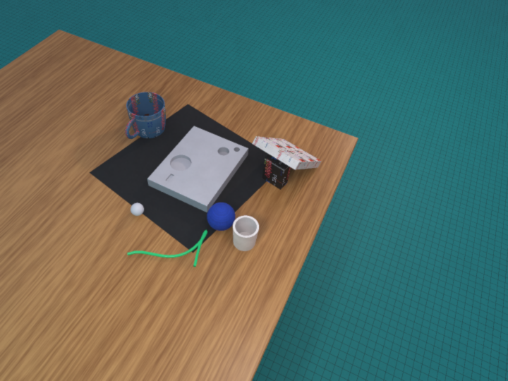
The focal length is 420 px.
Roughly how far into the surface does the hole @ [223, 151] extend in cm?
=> 1.8
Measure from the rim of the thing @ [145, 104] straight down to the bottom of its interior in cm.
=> 8.2
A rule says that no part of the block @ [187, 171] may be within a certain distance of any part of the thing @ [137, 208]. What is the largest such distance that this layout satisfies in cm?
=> 6.6
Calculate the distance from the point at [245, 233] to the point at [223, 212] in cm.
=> 8.0
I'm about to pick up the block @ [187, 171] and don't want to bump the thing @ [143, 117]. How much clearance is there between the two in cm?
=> 7.1
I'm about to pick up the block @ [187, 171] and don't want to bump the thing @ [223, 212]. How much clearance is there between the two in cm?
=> 1.6
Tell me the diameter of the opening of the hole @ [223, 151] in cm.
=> 3.0
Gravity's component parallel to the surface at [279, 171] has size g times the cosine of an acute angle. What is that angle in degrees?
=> 1
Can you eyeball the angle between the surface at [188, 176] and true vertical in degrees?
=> 90
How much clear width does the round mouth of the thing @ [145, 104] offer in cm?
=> 9.5
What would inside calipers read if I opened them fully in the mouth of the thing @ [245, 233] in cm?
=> 4.8
